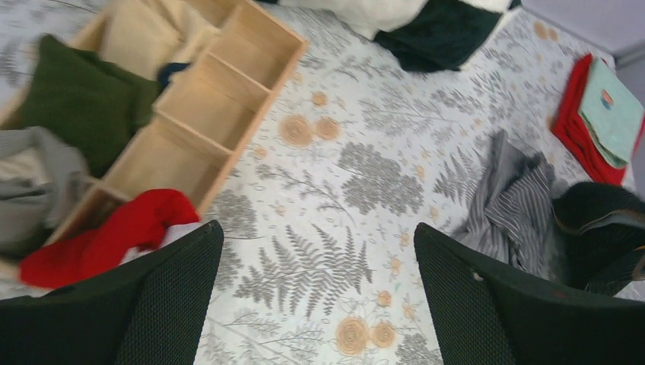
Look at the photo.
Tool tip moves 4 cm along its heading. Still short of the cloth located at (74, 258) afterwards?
no
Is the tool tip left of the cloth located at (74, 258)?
no
